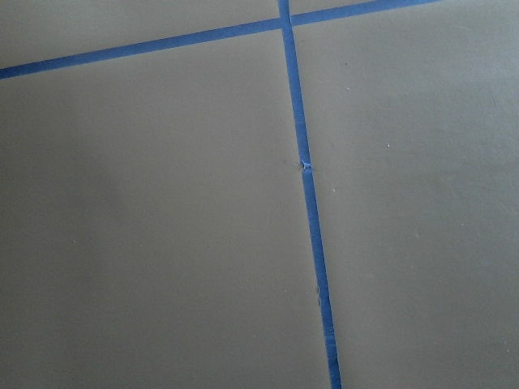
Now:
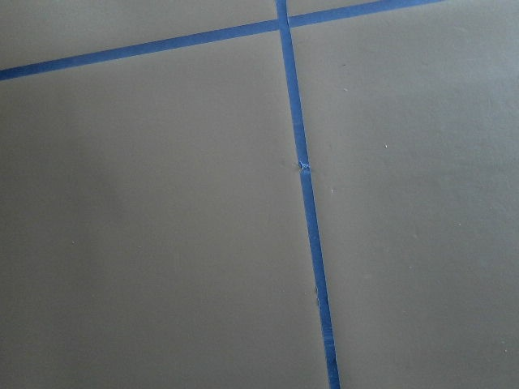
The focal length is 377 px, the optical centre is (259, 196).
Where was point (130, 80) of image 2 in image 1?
[131, 79]
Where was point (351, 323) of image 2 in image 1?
[353, 323]
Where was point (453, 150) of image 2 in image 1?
[456, 149]
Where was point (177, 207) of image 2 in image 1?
[178, 207]
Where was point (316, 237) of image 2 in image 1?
[318, 236]
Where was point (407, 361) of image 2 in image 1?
[409, 361]
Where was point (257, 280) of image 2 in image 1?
[258, 280]
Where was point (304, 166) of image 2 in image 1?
[306, 165]
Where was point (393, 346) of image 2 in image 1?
[395, 346]
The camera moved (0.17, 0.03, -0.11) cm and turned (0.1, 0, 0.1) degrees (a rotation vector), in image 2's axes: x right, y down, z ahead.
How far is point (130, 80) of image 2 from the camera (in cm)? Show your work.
In image 1: (131, 79)
Lens distortion: small
Corrected for the turn = (131, 79) rotated by (-0.1, 0, -0.1) degrees = (131, 80)
Parallax in x = 131 − 130 = 1 px, too small to triangulate
Depth ≈ 36.0 cm
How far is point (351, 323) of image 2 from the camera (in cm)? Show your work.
In image 1: (353, 323)
Lens distortion: small
Corrected for the turn = (353, 323) rotated by (-0.1, 0, -0.1) degrees = (353, 324)
Parallax in x = 353 − 351 = 2 px, too small to triangulate
Depth ≈ 35.9 cm
